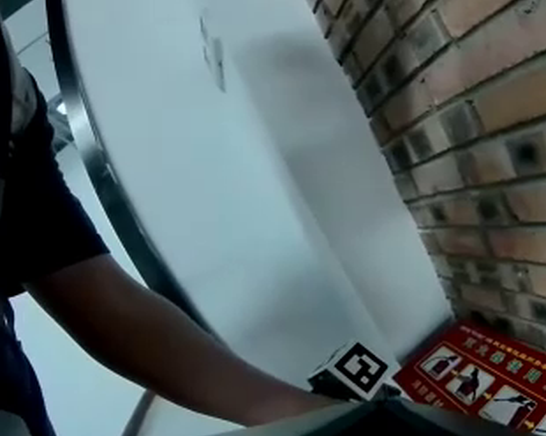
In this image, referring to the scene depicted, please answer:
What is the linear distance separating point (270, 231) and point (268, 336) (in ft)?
0.84

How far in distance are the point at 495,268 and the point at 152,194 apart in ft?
2.32

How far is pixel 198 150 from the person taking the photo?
650mm

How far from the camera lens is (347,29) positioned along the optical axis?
0.42 m

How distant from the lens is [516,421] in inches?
6.86

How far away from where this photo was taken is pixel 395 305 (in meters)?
0.50

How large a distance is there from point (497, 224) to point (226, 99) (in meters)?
0.62

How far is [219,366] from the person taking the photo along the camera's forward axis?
0.27 metres

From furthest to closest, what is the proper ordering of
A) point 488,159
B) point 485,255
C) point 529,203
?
point 485,255 → point 488,159 → point 529,203

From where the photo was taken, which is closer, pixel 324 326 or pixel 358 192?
pixel 358 192

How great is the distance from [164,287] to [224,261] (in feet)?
0.50

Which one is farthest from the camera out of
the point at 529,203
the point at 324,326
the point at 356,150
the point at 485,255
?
the point at 324,326

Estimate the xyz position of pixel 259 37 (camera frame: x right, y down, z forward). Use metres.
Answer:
(-0.048, -0.348, 0.514)

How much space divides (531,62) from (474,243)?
28.0 cm

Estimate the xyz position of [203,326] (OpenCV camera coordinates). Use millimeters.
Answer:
(-177, 248, 643)

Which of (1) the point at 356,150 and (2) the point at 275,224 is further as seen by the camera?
(2) the point at 275,224

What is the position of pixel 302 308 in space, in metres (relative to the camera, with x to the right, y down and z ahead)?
(0.062, 0.217, 0.633)

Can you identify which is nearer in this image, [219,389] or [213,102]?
[219,389]

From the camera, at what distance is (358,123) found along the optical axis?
1.633 feet

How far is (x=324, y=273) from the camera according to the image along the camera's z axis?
0.60 m

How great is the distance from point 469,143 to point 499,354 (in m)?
0.34

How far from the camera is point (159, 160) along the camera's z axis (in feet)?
2.13

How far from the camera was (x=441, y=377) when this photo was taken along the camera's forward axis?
333 millimetres
